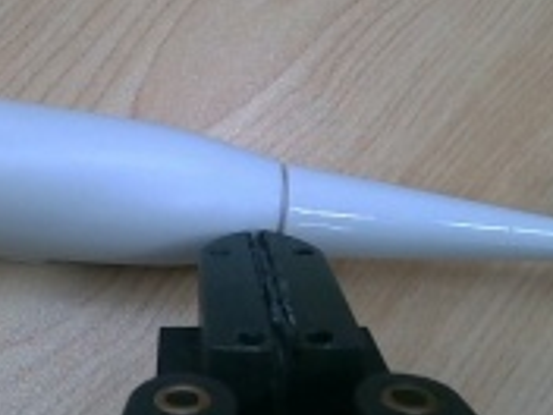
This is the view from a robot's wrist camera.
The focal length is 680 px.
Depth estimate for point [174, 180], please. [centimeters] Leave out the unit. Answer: 9.1
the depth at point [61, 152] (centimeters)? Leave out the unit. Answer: 10.4
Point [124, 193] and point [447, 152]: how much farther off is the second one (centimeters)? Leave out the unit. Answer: 3.6
